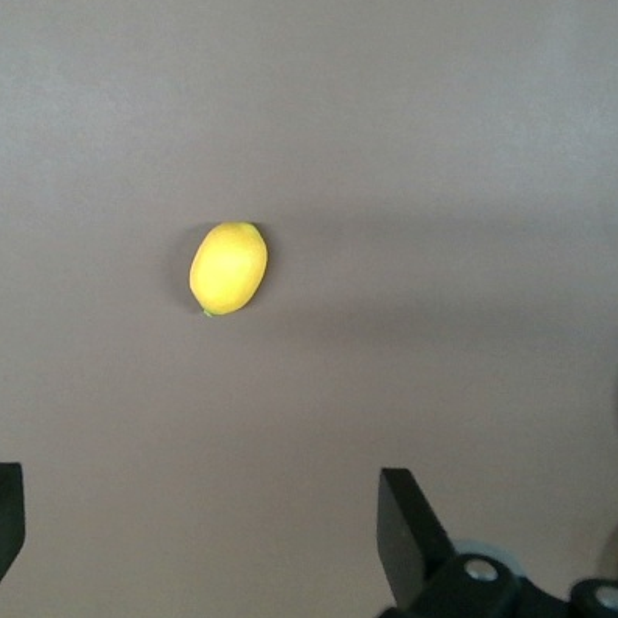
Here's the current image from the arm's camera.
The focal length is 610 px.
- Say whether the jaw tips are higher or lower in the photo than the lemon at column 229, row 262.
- lower
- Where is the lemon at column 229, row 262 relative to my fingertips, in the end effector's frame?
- right by 0.1 cm, up by 3.8 cm, forward by 35.5 cm
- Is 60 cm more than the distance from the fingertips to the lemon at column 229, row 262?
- yes
